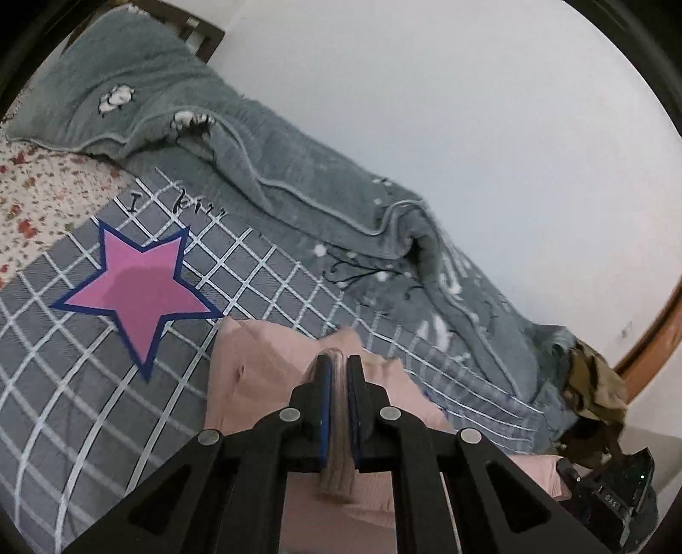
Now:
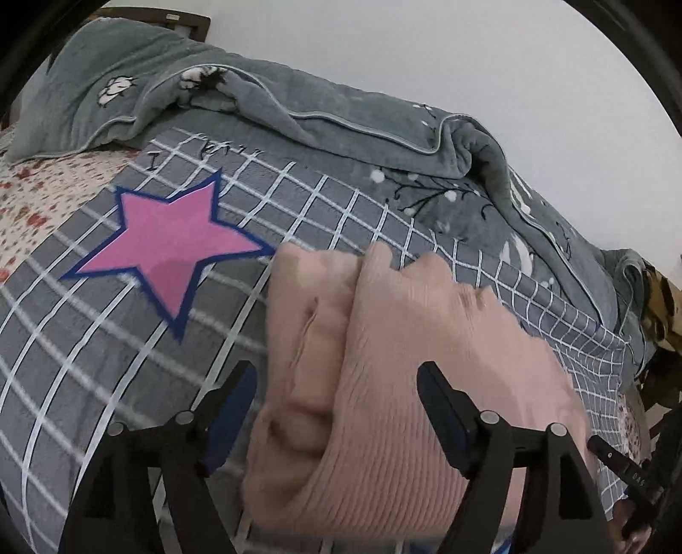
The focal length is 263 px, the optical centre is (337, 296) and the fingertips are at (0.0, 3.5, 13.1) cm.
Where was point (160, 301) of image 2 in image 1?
[132, 346]
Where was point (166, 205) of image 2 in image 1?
[140, 253]
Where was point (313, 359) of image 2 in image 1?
[237, 413]
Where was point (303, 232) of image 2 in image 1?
[246, 299]
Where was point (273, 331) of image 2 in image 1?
[212, 384]
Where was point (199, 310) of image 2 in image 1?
[160, 359]
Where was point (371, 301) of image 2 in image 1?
[290, 367]
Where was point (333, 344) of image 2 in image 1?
[255, 402]
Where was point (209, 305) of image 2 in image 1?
[168, 356]
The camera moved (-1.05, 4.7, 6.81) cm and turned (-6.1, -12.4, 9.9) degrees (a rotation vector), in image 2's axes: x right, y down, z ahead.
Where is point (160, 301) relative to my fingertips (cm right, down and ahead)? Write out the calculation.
Same point in image 1: (132, 346)
Lens distortion: too large to triangulate
Depth by eye ≈ 14.5 cm
Right of the camera ≈ -11.7 cm
Down from the camera ≈ 0.3 cm
From the fingertips = (right, down, depth) - fingertips = (-11.7, 0.3, 14.5) - (0.0, 3.5, 13.1) = (-11.7, -3.2, 1.4) cm
Would closing now pinch that exact spot? no
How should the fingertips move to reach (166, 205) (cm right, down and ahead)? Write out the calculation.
Same point in image 1: (140, 253)
Lens distortion: too large to triangulate
Depth by eye ≈ 20.0 cm
Right of the camera ≈ -16.3 cm
Down from the camera ≈ -8.7 cm
From the fingertips = (right, down, depth) - fingertips = (-16.3, -8.7, 20.0) - (0.0, 3.5, 13.1) = (-16.3, -12.2, 6.9) cm
Would closing now pinch that exact spot? no
